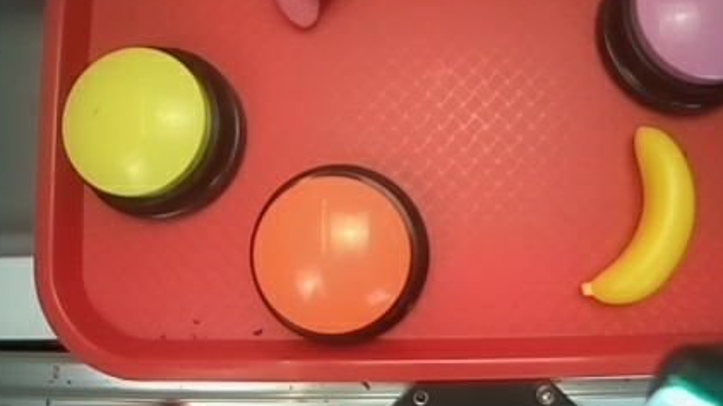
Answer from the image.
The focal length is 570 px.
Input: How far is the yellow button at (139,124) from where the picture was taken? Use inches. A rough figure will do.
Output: 10
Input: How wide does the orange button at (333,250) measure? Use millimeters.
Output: 82
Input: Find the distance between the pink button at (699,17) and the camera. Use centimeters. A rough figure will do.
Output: 26
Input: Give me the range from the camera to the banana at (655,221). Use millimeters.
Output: 272
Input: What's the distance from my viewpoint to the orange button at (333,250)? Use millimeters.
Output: 256
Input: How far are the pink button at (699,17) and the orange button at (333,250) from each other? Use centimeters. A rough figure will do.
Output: 20
